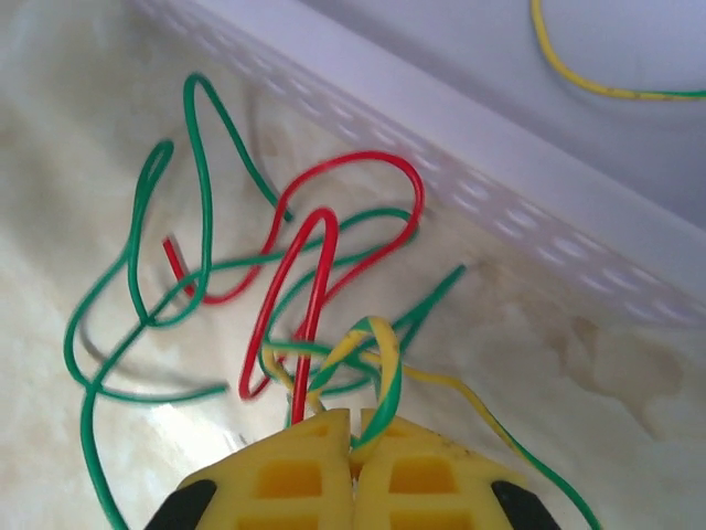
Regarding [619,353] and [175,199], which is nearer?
[619,353]

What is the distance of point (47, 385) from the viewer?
0.527 feet

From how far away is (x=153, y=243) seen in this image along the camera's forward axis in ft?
0.54

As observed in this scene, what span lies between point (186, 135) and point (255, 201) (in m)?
0.04

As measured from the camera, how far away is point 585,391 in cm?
14.4

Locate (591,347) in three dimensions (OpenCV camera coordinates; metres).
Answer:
(0.081, 0.026, 0.145)

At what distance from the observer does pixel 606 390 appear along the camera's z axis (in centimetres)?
14.3

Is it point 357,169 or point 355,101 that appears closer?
point 355,101

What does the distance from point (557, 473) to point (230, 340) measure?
0.393 ft

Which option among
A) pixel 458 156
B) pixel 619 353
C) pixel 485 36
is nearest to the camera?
pixel 458 156

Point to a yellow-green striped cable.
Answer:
[383,371]

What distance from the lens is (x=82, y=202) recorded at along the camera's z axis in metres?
0.17

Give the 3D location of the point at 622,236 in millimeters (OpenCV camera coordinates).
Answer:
(43, -5, 69)

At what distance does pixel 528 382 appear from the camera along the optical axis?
146mm

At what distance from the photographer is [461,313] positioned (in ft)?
0.49

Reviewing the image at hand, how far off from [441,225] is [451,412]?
0.07 meters

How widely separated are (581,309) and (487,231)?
0.136 ft

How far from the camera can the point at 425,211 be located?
0.516 feet
